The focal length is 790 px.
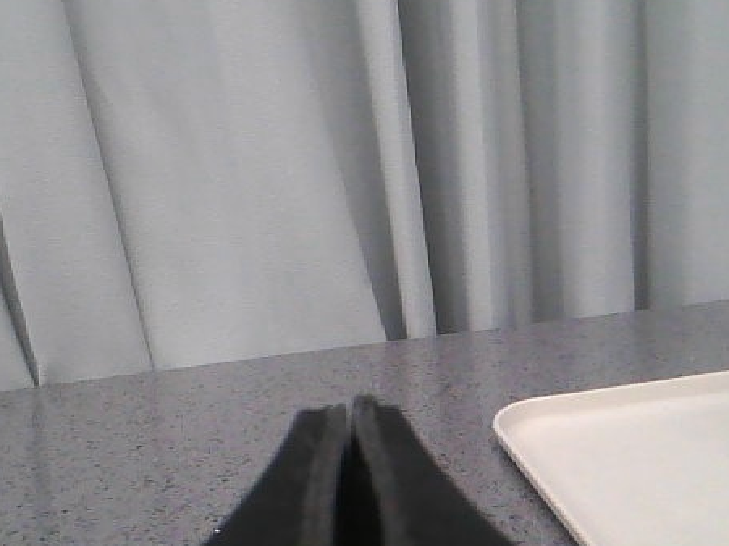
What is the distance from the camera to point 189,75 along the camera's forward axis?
60.3 cm

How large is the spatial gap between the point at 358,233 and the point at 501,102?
0.527 ft

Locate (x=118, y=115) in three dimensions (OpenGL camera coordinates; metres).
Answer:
(-0.189, 0.121, -0.609)

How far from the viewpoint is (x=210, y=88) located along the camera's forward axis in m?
0.60

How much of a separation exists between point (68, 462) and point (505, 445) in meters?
0.26

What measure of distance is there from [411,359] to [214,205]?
7.66 inches

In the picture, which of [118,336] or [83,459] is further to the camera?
[118,336]

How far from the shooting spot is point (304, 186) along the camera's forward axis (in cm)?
61.6

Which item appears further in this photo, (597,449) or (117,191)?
(117,191)

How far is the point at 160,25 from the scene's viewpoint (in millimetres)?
598

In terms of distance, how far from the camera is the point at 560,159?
67.0 cm

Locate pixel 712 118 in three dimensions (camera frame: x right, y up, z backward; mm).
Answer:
(286, 127, -664)

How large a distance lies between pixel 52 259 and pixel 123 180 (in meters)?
0.08

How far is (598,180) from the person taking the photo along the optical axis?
654 millimetres

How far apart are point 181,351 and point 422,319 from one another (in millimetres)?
199

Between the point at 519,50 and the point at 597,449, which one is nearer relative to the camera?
the point at 597,449

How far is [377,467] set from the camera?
9.8cm

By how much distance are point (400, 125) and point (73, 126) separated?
245mm

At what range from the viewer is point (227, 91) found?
1.976 ft

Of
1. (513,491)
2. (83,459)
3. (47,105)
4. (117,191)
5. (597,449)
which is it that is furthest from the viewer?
(117,191)

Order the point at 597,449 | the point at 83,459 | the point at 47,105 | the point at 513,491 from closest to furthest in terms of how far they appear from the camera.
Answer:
1. the point at 513,491
2. the point at 597,449
3. the point at 83,459
4. the point at 47,105

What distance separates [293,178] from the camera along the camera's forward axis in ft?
2.02

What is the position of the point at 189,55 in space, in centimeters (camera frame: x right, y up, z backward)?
(-13.2, 16.5, -60.1)
